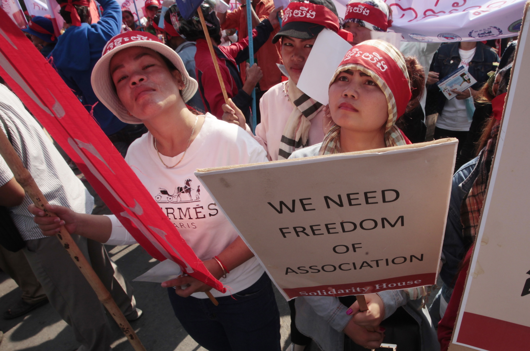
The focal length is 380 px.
Query: What's the distance to the gold necklace seen at x=184, y=151 from the camera position? Reply in plain English.
Result: I'd say 1.031 metres.
Query: The white placard seen at x=322, y=64 is how far from the camera? Reply in plain English.
Result: 1.150 metres, roughly.
Query: Can you tell me whether the white bucket hat seen at x=106, y=80 or the plaid scarf seen at x=478, y=189 is closer to the camera? Reply in plain English.
Result: That would be the plaid scarf.
Query: Depth estimate for the red bandana cap seen at x=381, y=73, please. Reply in plain English.
Result: 0.895 metres.
Query: What's nearer the camera in this picture, point x=1, y=109 or point x=157, y=86? Reply in plain English.
Result: It looks like point x=157, y=86 is nearer.
